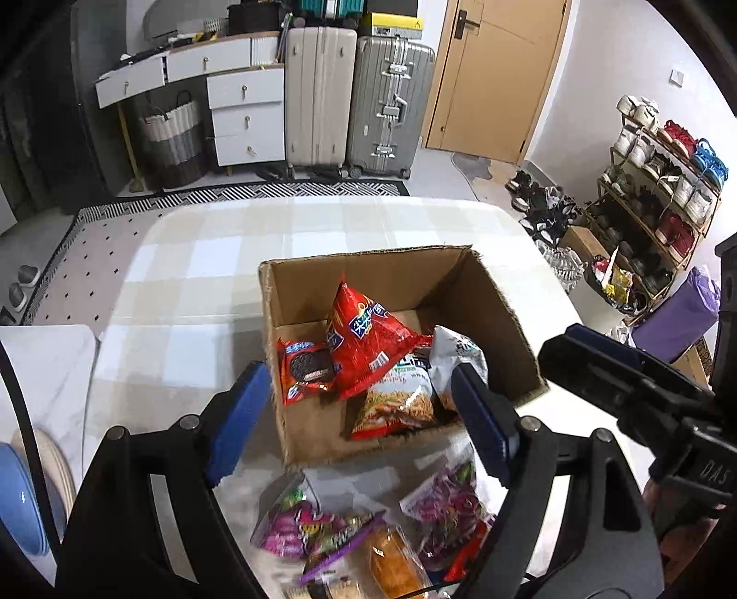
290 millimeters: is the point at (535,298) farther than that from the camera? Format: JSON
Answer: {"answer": true}
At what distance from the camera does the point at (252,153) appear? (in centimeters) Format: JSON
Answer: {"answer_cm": 115.0}
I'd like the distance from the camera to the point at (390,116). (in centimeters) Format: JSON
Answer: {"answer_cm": 109.3}
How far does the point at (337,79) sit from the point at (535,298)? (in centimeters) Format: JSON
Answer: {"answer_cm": 110.6}
